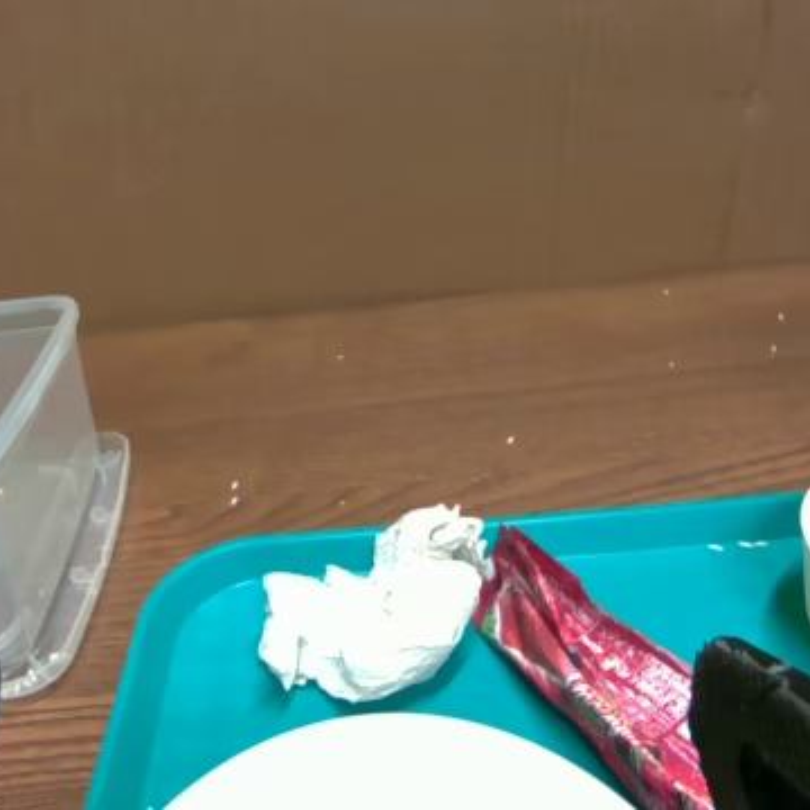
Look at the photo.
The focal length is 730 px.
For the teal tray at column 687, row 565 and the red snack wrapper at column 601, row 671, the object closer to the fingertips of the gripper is the red snack wrapper.
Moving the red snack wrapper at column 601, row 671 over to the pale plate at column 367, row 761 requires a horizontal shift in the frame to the left.
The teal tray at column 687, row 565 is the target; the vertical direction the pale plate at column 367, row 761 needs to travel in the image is up.
